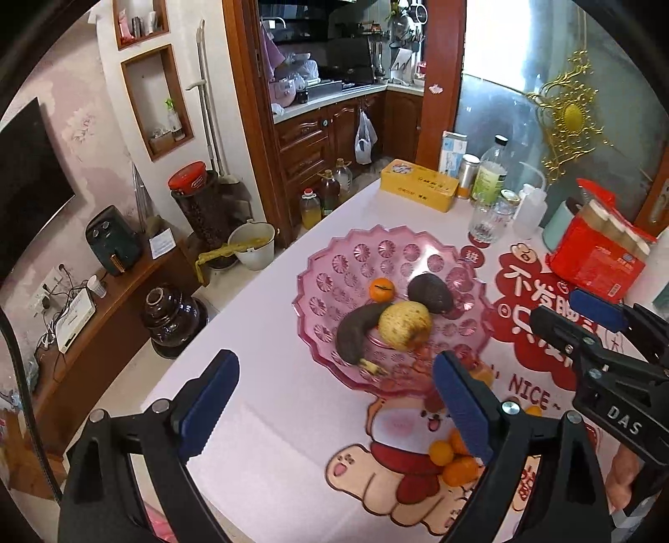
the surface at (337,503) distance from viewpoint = 22.8 cm
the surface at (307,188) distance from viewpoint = 149.8 cm
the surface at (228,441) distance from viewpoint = 27.9 cm
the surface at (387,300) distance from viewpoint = 37.9 cm
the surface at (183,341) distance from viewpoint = 101.2 cm
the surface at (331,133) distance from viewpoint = 144.5 cm
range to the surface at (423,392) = 25.1 cm
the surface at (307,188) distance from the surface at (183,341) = 111.0 cm
